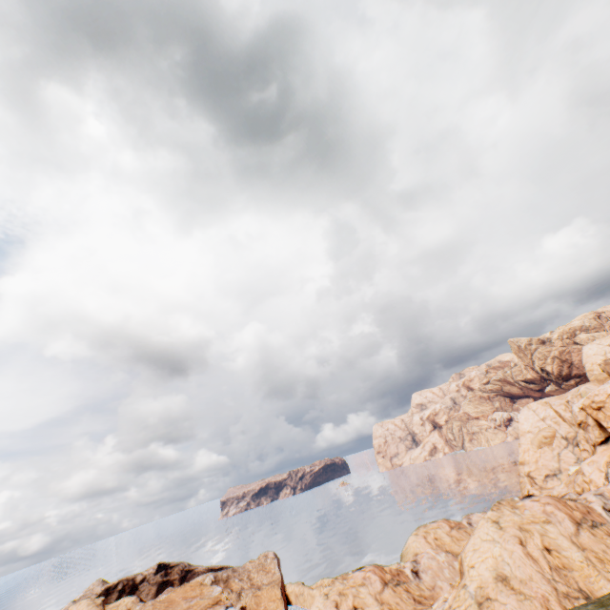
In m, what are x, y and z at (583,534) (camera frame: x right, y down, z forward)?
(19.90, 16.36, 21.77)

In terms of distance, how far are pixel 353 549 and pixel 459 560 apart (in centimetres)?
6642

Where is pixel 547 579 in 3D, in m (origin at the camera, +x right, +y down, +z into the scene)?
(15.60, 17.68, 19.61)

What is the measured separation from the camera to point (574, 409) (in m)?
59.2

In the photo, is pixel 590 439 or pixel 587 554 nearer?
pixel 587 554

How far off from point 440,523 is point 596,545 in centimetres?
3063

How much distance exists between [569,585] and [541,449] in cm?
6543

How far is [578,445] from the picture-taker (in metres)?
57.8

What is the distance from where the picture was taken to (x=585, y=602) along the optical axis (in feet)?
59.4

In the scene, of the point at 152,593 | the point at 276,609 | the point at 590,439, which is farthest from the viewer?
the point at 152,593

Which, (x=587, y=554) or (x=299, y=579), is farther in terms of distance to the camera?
(x=299, y=579)

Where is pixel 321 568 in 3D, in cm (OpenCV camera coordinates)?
(389, 6146, 7112)

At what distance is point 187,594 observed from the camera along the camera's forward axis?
4500cm

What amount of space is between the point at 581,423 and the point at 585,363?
67.7ft

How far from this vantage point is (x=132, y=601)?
6538cm

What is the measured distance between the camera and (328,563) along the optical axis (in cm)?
7269

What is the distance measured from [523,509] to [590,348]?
69.8 metres

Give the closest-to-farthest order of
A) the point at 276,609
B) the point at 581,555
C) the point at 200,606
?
1. the point at 581,555
2. the point at 200,606
3. the point at 276,609

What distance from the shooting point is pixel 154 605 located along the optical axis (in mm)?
43188

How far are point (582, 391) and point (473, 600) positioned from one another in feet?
204

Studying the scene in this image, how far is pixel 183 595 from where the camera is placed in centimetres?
4478

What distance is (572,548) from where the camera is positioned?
21.0 metres

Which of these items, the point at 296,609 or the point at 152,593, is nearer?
the point at 296,609
